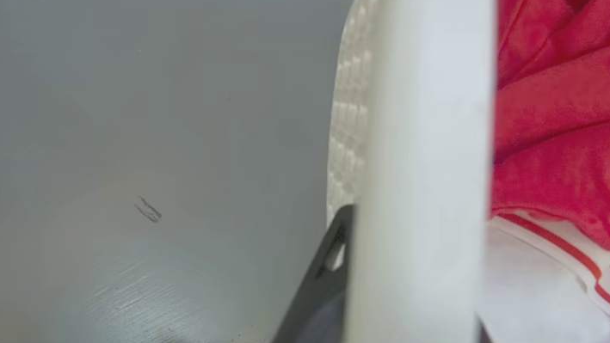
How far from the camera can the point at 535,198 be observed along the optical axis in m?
0.137

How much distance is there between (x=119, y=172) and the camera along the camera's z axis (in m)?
0.355

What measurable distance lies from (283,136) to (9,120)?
20.0cm

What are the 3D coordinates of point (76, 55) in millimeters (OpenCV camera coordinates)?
(-168, -86, 339)

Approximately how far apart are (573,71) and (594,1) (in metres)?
0.030

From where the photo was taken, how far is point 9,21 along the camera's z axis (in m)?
0.329

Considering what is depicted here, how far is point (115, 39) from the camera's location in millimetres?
343

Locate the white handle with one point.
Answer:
(421,113)

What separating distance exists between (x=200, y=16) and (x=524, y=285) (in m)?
0.309

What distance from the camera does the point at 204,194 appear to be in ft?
1.213

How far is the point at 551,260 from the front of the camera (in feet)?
0.477

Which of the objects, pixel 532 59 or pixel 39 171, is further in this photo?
pixel 39 171

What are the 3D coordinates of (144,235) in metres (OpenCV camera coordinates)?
(-0.131, 0.053, 0.366)

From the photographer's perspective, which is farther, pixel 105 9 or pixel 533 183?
pixel 105 9

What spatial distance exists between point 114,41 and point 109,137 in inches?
2.84

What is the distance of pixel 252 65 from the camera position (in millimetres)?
360

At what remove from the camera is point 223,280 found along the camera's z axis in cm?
38.5
